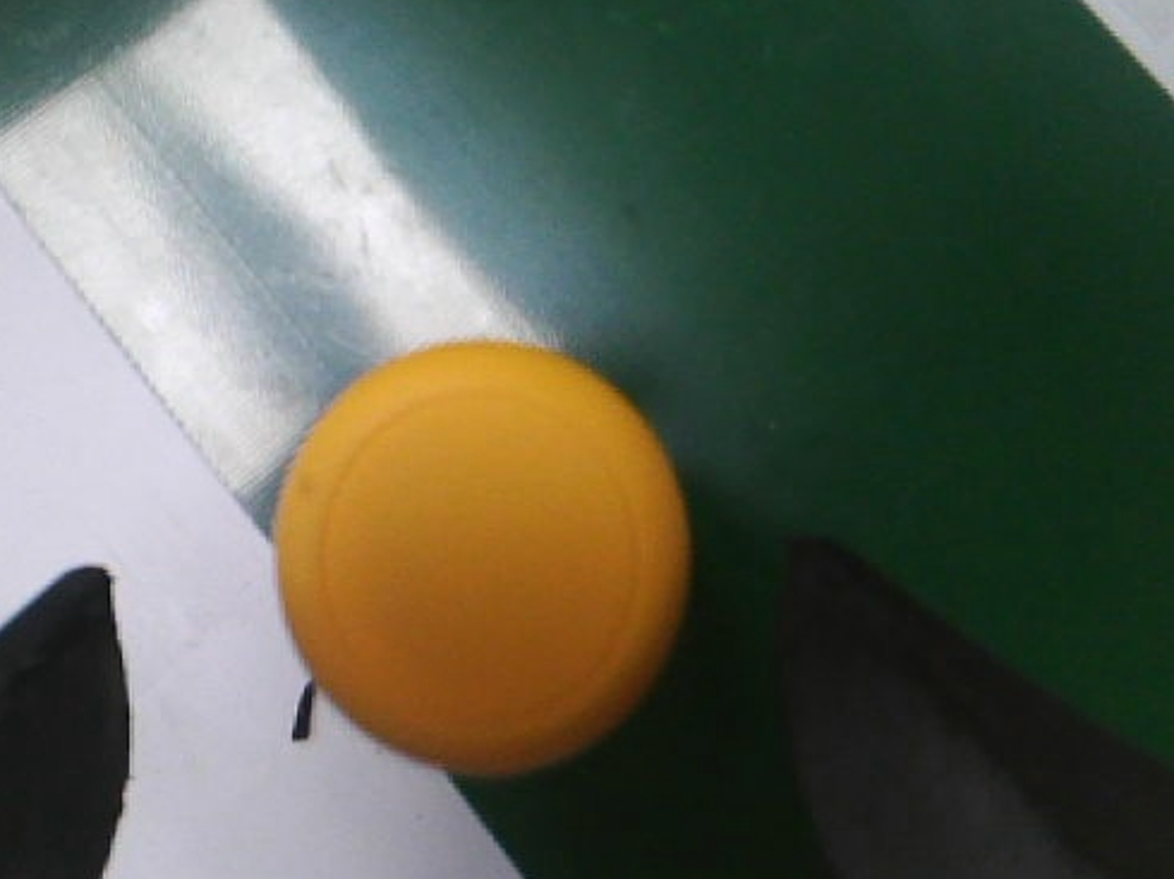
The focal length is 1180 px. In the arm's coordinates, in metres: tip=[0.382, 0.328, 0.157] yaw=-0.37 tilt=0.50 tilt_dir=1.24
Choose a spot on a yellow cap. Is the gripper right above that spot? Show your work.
Yellow cap: pixel (485, 554)
Going straight down, the gripper lands at: (471, 648)
Offset right in the picture ≈ 0.002 m
Offset up in the picture ≈ 0.009 m
Picture right, in the arm's axes = (cos(yaw), sin(yaw)) = (cos(-0.37), sin(-0.37)) = (0.932, -0.362)
Picture up, in the arm's axes = (-sin(yaw), cos(yaw)) = (0.362, 0.932)
Move = offset right × picture right + offset up × picture up = 0.002 × (0.932, -0.362) + 0.009 × (0.362, 0.932) = (0.005, 0.008) m
Target = tip + move = (0.382, 0.328) + (0.005, 0.008) = (0.387, 0.336) m
Distance to move = √(0.005² + 0.008²) = 0.009 m
Lined up (within 0.02 m)? 0.009 < 0.02, so yes
